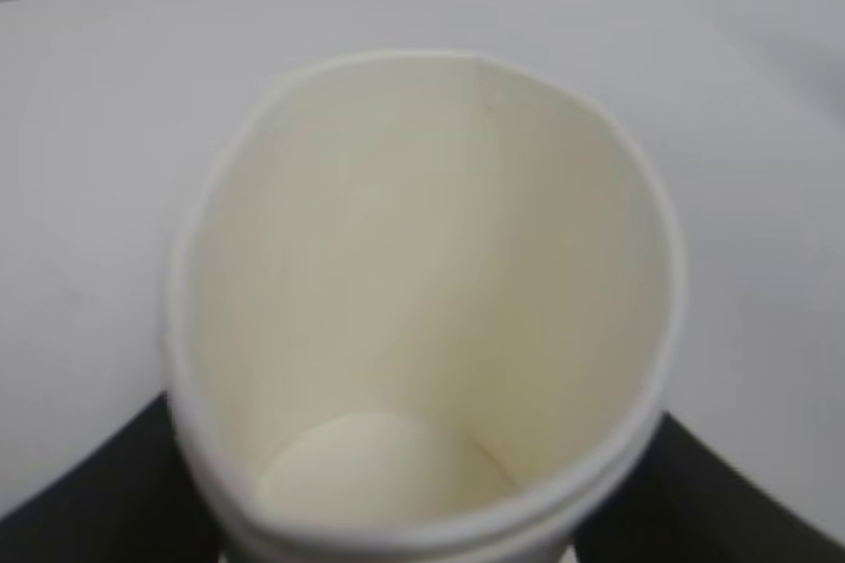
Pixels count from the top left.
Q: how far left right up down to get on the cup located at (430,287)
(Unit: centimeters) Use signs: + is right and up.
A: [+0.4, +0.3]
Q: What forward advance puts the fingertips level with the cup located at (430,287), in centimeters?
A: 2.6
